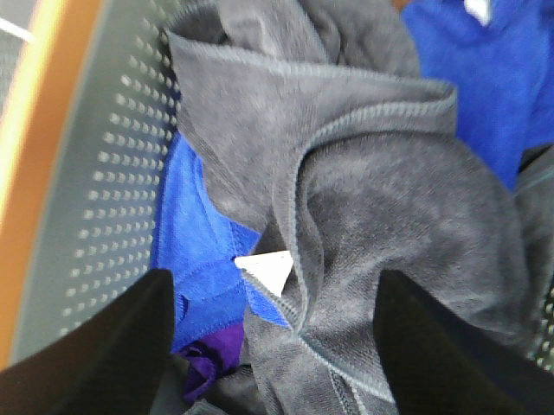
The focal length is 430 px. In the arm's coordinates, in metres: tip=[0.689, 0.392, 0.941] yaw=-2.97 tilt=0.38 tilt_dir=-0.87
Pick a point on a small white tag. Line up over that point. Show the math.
Small white tag: at (269, 271)
Going straight down, the gripper lands at: (296, 266)
Offset right in the picture ~ -0.016 m
Offset up in the picture ~ -0.009 m
Picture right, in the arm's axes = (cos(yaw), sin(yaw)) = (cos(-2.97), sin(-2.97)) = (-0.985, -0.171)
Picture up, in the arm's axes = (-sin(yaw), cos(yaw)) = (0.171, -0.985)
Move = offset right * picture right + offset up * picture up = -0.016 * (-0.985, -0.171) + (-0.009) * (0.171, -0.985) = (0.014, 0.012) m
Goal = tip + move = (0.689, 0.392) + (0.014, 0.012) = (0.703, 0.404) m
Length of the move = sqrt(0.014**2 + 0.012**2) = 0.018 m
Lined up before moving (within 0.02 m)? 0.018 < 0.02, so yes
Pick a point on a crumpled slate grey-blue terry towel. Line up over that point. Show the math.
Crumpled slate grey-blue terry towel: at (389, 217)
Going straight down, the gripper lands at: (296, 266)
Offset right in the picture ~ 0.039 m
Offset up in the picture ~ 0.016 m
Picture right, in the arm's axes = (cos(yaw), sin(yaw)) = (cos(-2.97), sin(-2.97)) = (-0.985, -0.171)
Picture up, in the arm's axes = (-sin(yaw), cos(yaw)) = (0.171, -0.985)
Move = offset right * picture right + offset up * picture up = 0.039 * (-0.985, -0.171) + 0.016 * (0.171, -0.985) = (-0.036, -0.022) m
Goal = tip + move = (0.689, 0.392) + (-0.036, -0.022) = (0.653, 0.370) m
Length of the move = sqrt((-0.036)**2 + (-0.022)**2) = 0.042 m
Lined up before moving (within 0.02 m)? 0.042 >= 0.02, so no
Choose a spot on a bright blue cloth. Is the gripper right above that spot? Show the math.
Bright blue cloth: at (195, 251)
Going straight down, the gripper lands at: (296, 266)
Offset right in the picture ~ -0.087 m
Offset up in the picture ~ -0.019 m, after correcting for the viewing angle (in raw pixels, the point is above the landing spot)
Picture right, in the arm's axes = (cos(yaw), sin(yaw)) = (cos(-2.97), sin(-2.97)) = (-0.985, -0.171)
Picture up, in the arm's axes = (-sin(yaw), cos(yaw)) = (0.171, -0.985)
Move = offset right * picture right + offset up * picture up = -0.087 * (-0.985, -0.171) + (-0.019) * (0.171, -0.985) = (0.082, 0.034) m
Goal = tip + move = (0.689, 0.392) + (0.082, 0.034) = (0.771, 0.426) m
Length of the move = sqrt(0.082**2 + 0.034**2) = 0.089 m
Lined up (within 0.02 m)? 0.089 >= 0.02, so no
